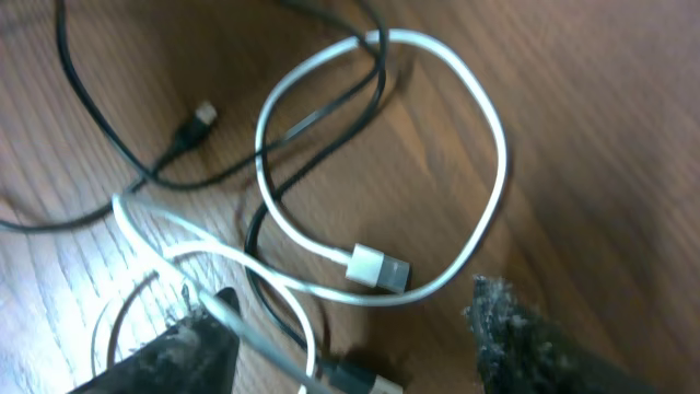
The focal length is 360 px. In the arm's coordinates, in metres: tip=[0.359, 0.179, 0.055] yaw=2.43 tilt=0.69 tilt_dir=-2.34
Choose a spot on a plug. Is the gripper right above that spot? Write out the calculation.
Plug: at (375, 269)
Where the gripper would land: (339, 311)
Error right in the picture ≈ 0.016 m
Error up in the picture ≈ 0.019 m
Picture right, in the arm's axes = (cos(yaw), sin(yaw)) = (cos(2.43), sin(2.43)) = (-0.757, 0.653)
Picture up, in the arm's axes = (-sin(yaw), cos(yaw)) = (-0.653, -0.757)
Move = error right × picture right + error up × picture up = 0.016 × (-0.757, 0.653) + 0.019 × (-0.653, -0.757) = (-0.025, -0.004) m
New position = tip + move = (0.359, 0.179) + (-0.025, -0.004) = (0.334, 0.175) m
Distance to move = √((-0.025)² + (-0.004)²) = 0.025 m
Lined up (within 0.02 m)? 0.025 ≥ 0.02, so no
